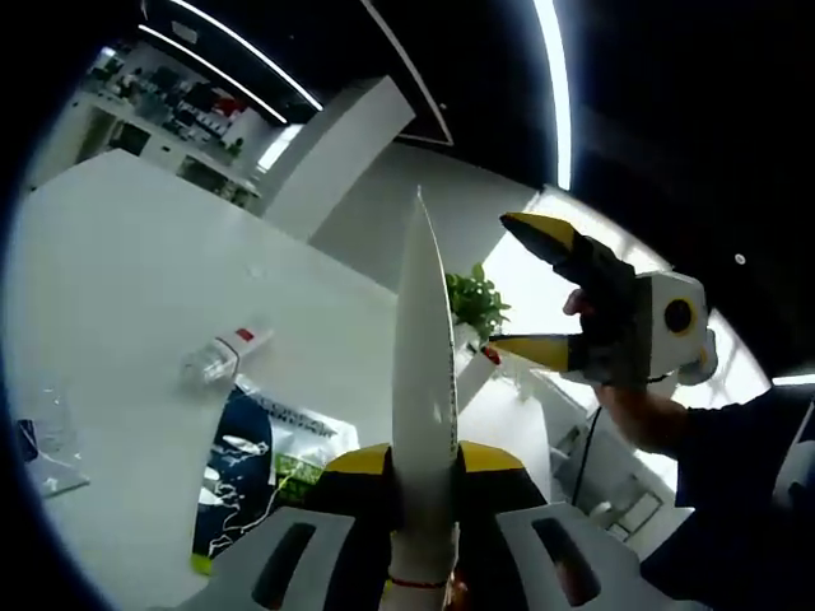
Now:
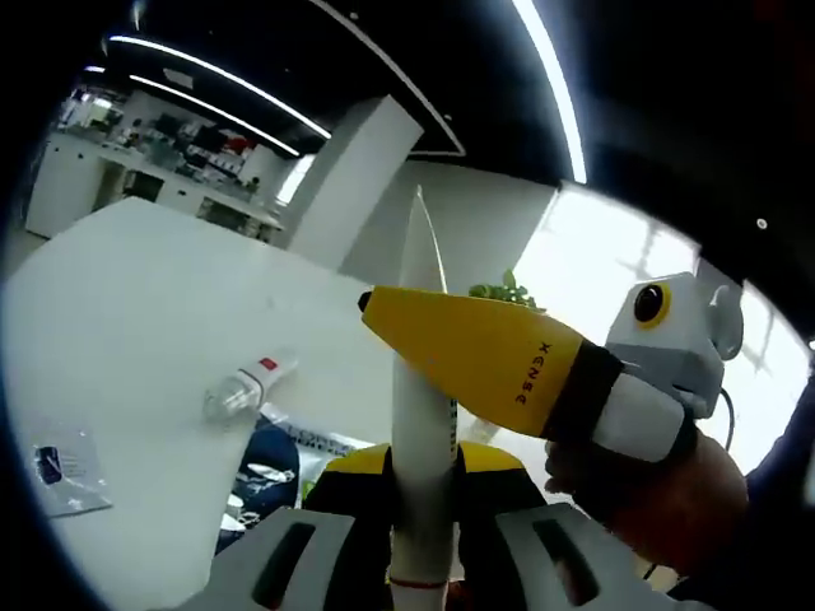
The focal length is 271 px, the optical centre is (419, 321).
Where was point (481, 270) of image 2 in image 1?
[452, 260]
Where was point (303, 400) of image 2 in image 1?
[275, 373]
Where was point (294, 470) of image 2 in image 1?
[267, 443]
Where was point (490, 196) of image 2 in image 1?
[471, 189]
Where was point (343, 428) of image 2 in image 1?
[314, 404]
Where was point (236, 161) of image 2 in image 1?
[223, 122]
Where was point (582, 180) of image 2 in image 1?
[566, 187]
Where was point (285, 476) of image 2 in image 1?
[259, 449]
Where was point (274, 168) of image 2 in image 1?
[259, 133]
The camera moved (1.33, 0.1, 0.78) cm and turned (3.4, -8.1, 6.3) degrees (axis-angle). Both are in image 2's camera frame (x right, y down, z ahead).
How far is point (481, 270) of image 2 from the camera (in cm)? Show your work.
Same point in image 1: (452, 260)
Lens distortion: small
Without the rotation = (452, 260) rotated by (-3.4, 8.1, -6.3) degrees = (485, 270)
Shift in x = 485 - 481 = 4 px, too small to triangulate
Estimated depth ≈ 263.6 cm
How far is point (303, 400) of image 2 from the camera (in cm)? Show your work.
Same point in image 1: (275, 373)
Lens distortion: too large to triangulate
Estimated depth ≈ 23.3 cm
